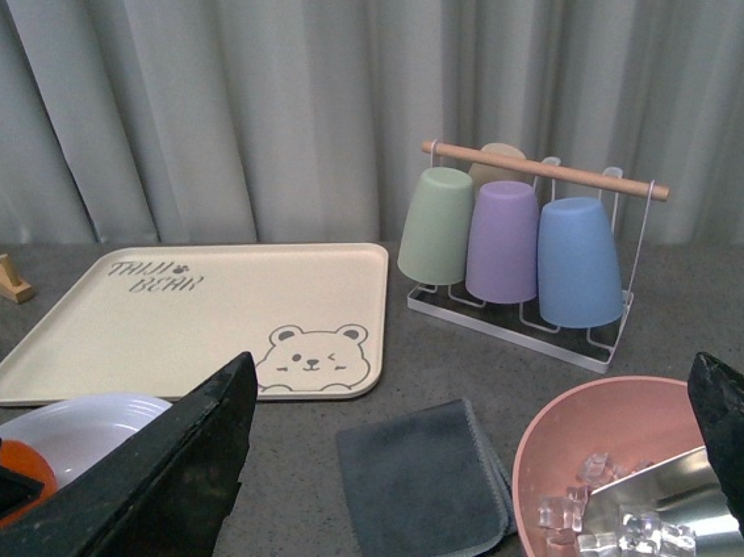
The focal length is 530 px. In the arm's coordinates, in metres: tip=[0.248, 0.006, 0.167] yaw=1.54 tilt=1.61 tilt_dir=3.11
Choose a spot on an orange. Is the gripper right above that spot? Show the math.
Orange: at (17, 455)
Going straight down, the gripper lands: below the image
Error right in the image ≈ -0.294 m
Error up in the image ≈ 0.172 m
Image right, in the arm's axes = (cos(yaw), sin(yaw)) = (cos(1.54), sin(1.54)) = (0.031, 1.000)
Image up, in the arm's axes = (-sin(yaw), cos(yaw)) = (-1.000, 0.031)
Move = error right * image right + error up * image up = -0.294 * (0.031, 1.000) + 0.172 * (-1.000, 0.031) = (-0.181, -0.289) m
Target = tip + move = (0.248, 0.006) + (-0.181, -0.289) = (0.067, -0.283) m
Length of the move = sqrt((-0.181)^2 + (-0.289)^2) = 0.341 m
Lined up (within 0.02 m)? 0.341 >= 0.02, so no
